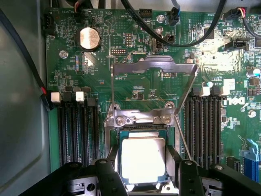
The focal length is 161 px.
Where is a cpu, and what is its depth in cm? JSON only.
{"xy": [142, 159], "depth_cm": 14.0}
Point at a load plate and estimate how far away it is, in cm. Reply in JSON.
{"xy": [155, 63], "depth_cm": 10.7}
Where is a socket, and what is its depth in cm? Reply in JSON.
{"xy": [142, 130], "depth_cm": 15.1}
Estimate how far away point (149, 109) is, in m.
0.162
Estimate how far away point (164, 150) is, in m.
0.142
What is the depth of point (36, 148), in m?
0.133
